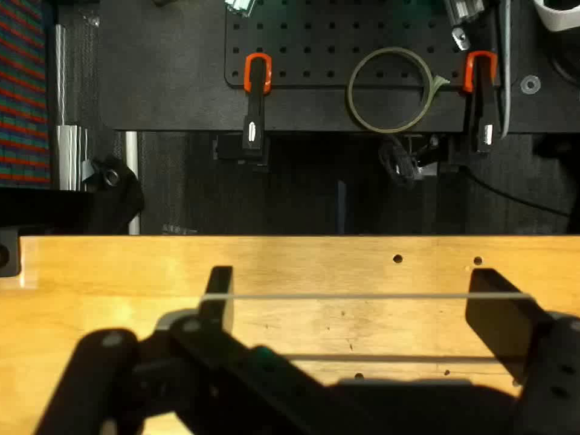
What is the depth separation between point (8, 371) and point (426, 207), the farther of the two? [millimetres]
596
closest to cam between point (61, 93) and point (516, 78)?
point (516, 78)
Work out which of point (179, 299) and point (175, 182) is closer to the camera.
point (179, 299)
